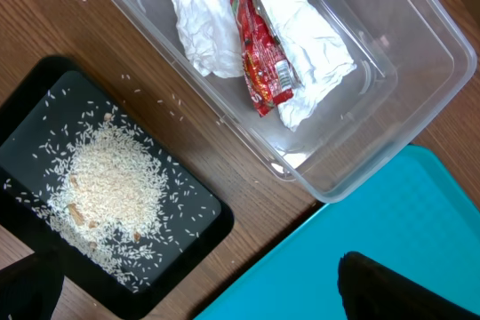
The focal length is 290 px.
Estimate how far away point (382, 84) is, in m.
0.346
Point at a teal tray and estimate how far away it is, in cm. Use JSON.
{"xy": [410, 221], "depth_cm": 38.4}
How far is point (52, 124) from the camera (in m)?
0.336
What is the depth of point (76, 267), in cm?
35.7
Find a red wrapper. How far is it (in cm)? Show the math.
Pixel: (269, 76)
Edge pixels: (243, 59), (280, 47)
Span in the image = √((280 - 243)² + (59 - 47)²) = 39 px
True span ≈ 4.2 cm
Depth = focal length × true span / span in the image = 290 × 4.2 / 39 = 31.2 cm
